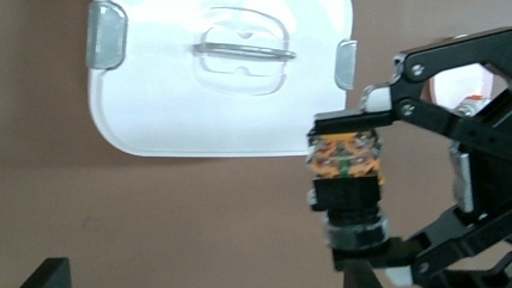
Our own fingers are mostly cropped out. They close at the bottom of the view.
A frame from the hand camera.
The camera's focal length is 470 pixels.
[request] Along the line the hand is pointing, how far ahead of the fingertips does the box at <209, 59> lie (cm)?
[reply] 35.5 cm.
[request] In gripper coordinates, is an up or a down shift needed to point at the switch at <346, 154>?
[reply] Up.
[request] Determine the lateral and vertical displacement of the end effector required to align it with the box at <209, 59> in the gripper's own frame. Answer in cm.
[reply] 1.9 cm to the left / 8.8 cm up.
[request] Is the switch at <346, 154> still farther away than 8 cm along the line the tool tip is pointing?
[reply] No.
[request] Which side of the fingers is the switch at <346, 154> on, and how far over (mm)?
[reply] 62 mm to the right.
